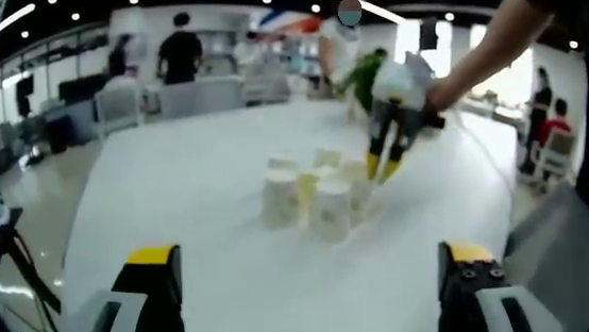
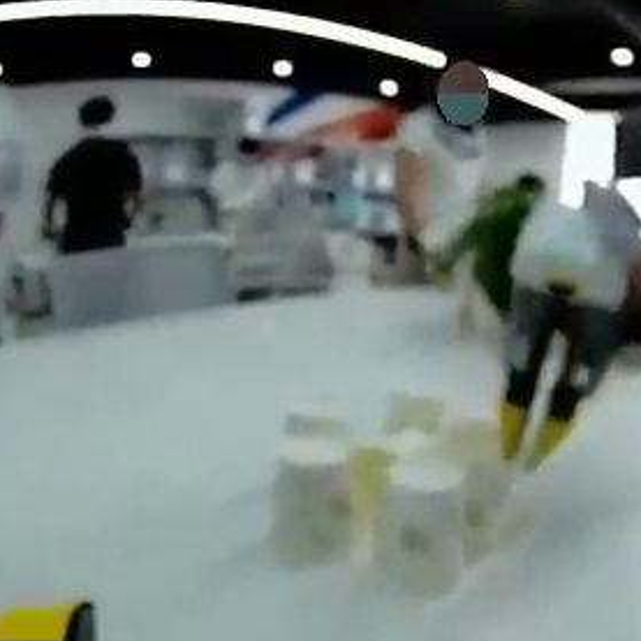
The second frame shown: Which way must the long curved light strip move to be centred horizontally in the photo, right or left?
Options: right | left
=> left
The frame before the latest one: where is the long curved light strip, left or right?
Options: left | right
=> right
